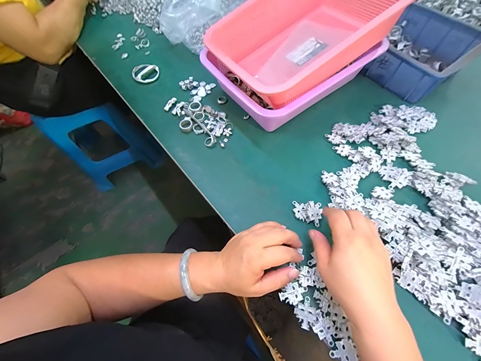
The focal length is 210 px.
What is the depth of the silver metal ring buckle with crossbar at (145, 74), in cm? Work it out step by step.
Edges: (131, 74), (159, 74)
Physical span ≈ 6.6 cm
Apparent span = 159 - 131 = 28 px
Distance = focal length × physical span / apparent span = 210 × 6.6 / 28 = 49.5 cm
